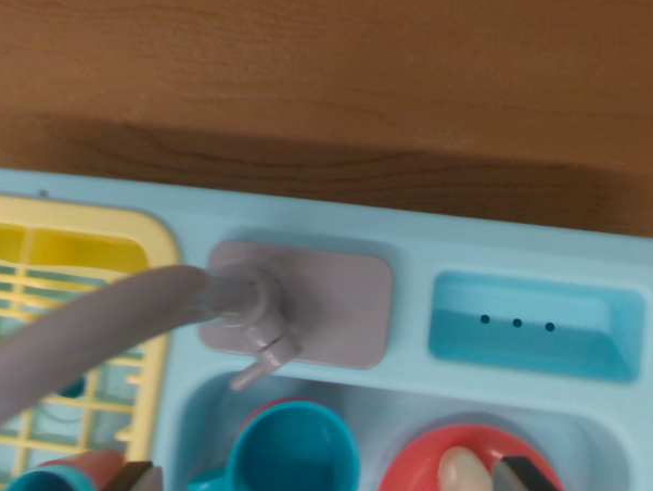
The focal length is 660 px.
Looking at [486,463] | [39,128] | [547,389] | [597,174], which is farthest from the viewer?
[39,128]

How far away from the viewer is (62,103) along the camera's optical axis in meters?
0.429

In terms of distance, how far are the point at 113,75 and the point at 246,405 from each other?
0.745ft

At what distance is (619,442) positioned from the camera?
0.957 feet

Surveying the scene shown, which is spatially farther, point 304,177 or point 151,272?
point 304,177

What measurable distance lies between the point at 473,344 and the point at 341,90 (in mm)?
181

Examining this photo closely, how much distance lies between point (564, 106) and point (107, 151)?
0.285 m

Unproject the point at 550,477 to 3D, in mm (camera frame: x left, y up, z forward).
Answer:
(-114, -118, 339)

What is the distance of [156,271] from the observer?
172 millimetres

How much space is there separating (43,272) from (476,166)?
254 millimetres

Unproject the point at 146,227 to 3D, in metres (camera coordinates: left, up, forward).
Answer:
(0.082, 0.008, 0.306)

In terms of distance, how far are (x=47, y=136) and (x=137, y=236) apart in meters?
0.166

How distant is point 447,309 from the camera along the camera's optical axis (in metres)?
0.343

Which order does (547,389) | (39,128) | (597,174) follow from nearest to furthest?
(547,389) < (597,174) < (39,128)

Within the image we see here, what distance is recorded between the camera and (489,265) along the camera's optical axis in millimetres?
302

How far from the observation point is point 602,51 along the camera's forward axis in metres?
0.409

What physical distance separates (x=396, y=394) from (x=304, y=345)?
9.4 cm

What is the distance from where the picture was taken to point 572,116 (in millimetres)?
406

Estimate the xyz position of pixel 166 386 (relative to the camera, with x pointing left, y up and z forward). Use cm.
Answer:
(7.3, -6.4, 30.3)

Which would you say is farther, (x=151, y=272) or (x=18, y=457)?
(x=18, y=457)

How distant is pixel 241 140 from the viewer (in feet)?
1.369

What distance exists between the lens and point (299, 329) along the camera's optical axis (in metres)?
0.287

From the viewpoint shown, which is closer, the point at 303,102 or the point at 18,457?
the point at 18,457
